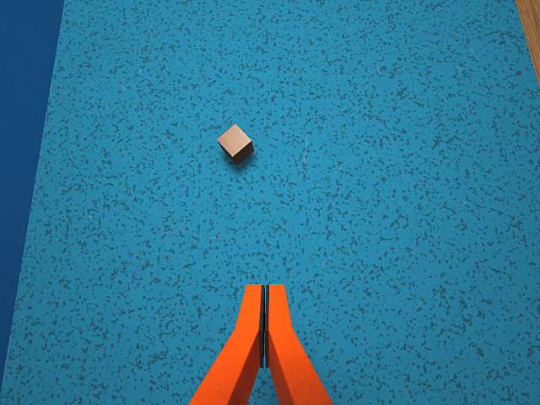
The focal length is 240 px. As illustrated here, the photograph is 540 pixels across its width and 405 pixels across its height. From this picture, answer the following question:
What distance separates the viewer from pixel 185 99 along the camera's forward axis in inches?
10.66

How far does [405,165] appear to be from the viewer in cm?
24.5

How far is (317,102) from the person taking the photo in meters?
0.263

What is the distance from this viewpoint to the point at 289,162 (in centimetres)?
25.1

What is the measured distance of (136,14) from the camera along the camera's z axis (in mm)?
296

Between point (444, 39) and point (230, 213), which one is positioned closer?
point (230, 213)

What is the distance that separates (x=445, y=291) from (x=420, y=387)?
3.37 inches

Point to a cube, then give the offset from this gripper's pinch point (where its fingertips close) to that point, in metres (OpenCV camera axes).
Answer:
(235, 144), offset (-0.031, -0.106, 0.111)

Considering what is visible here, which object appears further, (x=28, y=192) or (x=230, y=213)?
(x=28, y=192)

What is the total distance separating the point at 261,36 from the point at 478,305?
0.359 m

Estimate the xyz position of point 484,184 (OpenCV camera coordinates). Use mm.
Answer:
(215, -18, 239)

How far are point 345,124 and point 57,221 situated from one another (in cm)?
32.0

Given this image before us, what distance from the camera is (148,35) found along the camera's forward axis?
11.41 inches

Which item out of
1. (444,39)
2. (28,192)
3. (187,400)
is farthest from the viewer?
(28,192)

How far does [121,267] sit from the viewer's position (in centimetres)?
23.7

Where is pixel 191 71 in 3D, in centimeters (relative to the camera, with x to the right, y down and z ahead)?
(-9.1, -15.3, 27.7)

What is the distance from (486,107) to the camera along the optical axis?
10.00 inches

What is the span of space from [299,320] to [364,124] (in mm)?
210
